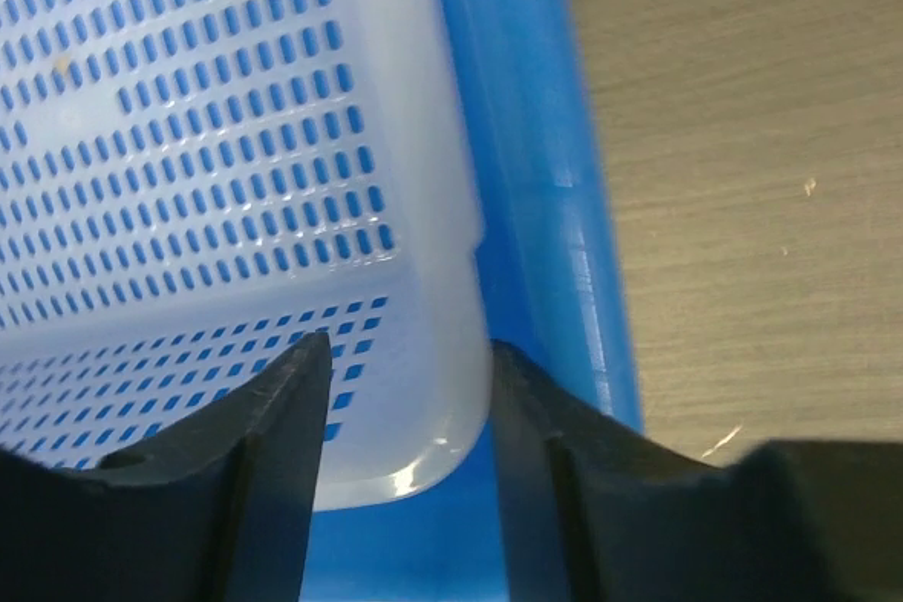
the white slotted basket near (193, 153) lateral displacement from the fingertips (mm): 88 left
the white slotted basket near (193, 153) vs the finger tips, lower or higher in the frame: higher
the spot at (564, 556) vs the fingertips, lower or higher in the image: lower
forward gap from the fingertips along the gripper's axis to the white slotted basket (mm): 113
